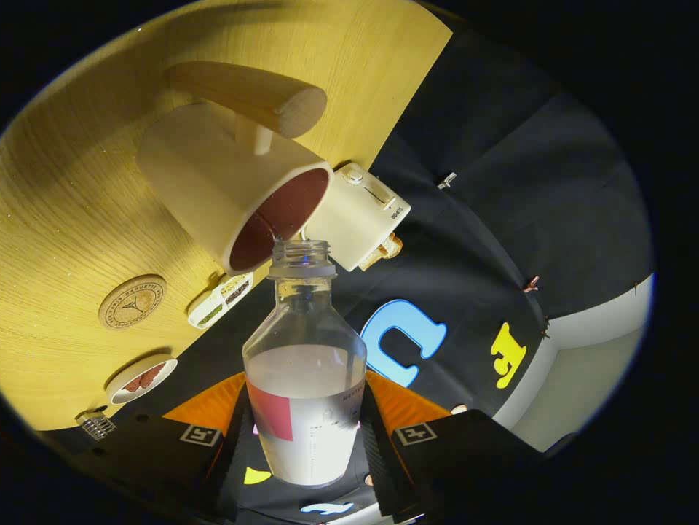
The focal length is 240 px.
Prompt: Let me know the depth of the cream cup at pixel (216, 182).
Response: 7.4 cm

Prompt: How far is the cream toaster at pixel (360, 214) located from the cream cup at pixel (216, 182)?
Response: 34.8 cm

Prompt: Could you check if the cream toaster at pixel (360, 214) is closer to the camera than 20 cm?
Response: No

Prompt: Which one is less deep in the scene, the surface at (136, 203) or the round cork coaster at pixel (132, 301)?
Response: The surface at (136, 203)

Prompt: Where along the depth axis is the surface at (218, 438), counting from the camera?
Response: 5.2 cm

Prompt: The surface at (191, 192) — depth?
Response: 7.6 cm

